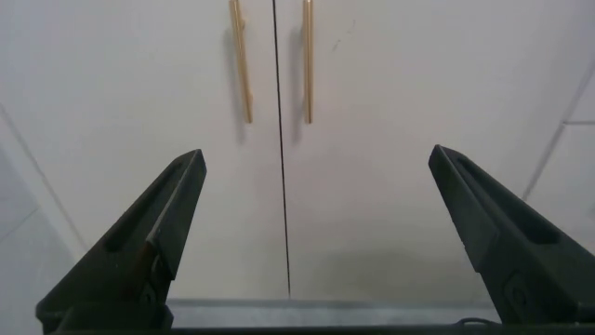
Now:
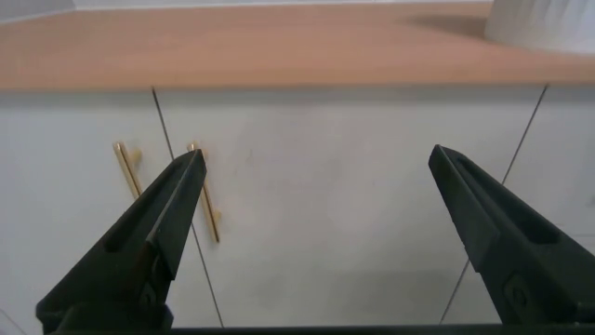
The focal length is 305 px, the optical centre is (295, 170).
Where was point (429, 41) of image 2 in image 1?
out of view
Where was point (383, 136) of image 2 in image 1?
out of view
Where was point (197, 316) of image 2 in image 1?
[264, 227]
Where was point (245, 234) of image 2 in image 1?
[335, 116]
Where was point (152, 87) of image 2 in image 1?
out of view
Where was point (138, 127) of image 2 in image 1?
out of view
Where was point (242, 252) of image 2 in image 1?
[326, 141]
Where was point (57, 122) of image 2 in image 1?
out of view
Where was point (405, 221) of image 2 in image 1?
[489, 101]
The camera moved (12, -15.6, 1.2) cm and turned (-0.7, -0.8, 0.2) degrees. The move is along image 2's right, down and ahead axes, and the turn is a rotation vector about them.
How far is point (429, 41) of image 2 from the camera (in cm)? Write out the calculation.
Same point in image 1: out of view, so can't triangulate
Depth ≈ 32.9 cm
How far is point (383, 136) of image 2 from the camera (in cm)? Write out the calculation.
Same point in image 1: out of view, so can't triangulate
Depth ≈ 30.0 cm
